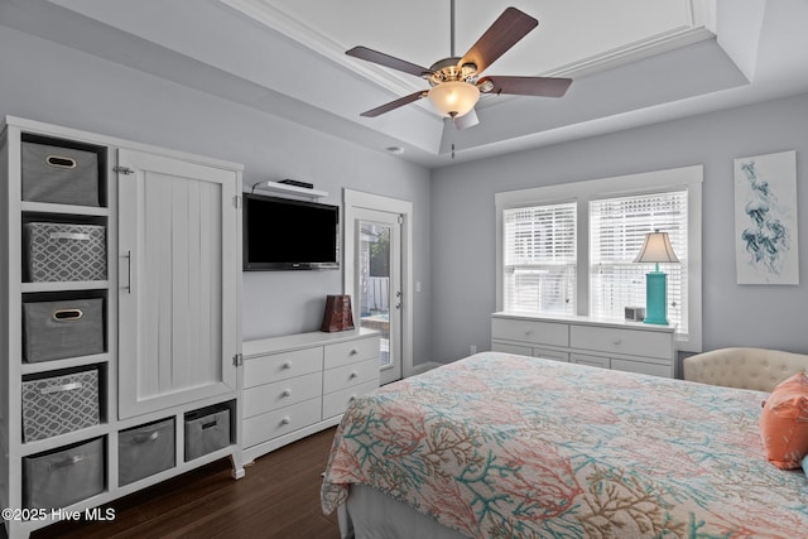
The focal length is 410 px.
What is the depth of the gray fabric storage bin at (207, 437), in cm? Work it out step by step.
Edge pixels: (229, 408), (185, 460)
True span ≈ 42.3 cm
Span in pixels = √((229 - 185)² + (460 - 408)²) = 68 px
Distance from the camera = focal length × true span / span in pixels = 410 × 42.3 / 68 = 255.0 cm
